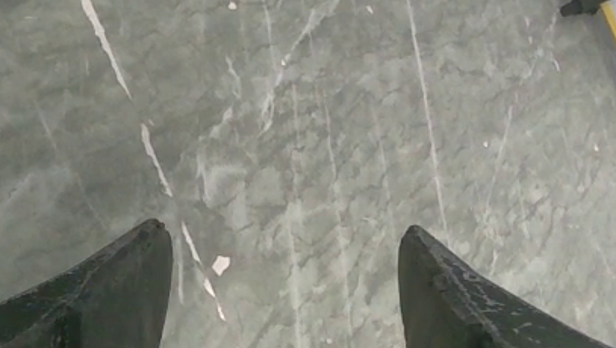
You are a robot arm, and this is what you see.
Input: Which is the closer of the two, the point at x=141, y=90 or the point at x=492, y=197?
Options: the point at x=141, y=90 | the point at x=492, y=197
Output: the point at x=141, y=90
Input: Report the point-to-point distance between the point at x=141, y=90 and the point at x=106, y=336.
Options: 7 inches | 30 inches | 14 inches
Output: 7 inches
Input: How much is the distance from the point at x=314, y=189 to the point at x=492, y=197?
Options: 5 inches | 20 inches | 10 inches | 39 inches
Output: 5 inches
Input: Tell me how far into the scene the point at x=438, y=109 sits, measured from the camera.
Options: 31 inches | 15 inches | 3 inches | 7 inches
Output: 15 inches
